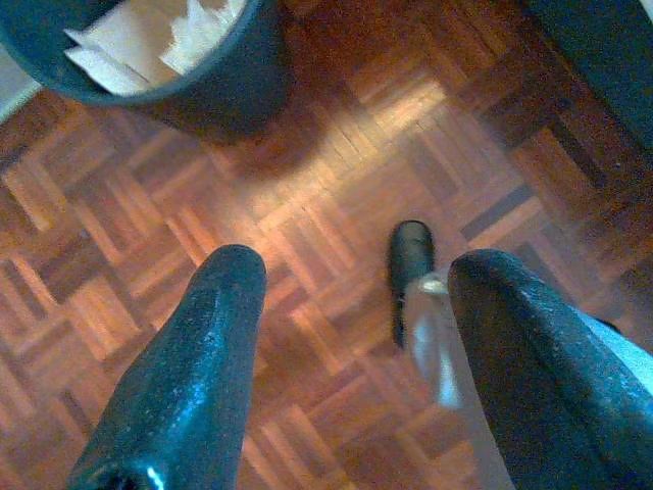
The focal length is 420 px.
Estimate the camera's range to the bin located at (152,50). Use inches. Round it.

22 in

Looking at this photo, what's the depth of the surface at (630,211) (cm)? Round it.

60 cm

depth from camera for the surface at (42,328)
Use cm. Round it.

72 cm

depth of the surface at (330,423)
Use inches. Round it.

26 in

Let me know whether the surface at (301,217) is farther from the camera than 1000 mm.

no

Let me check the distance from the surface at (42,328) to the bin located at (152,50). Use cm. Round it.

51 cm

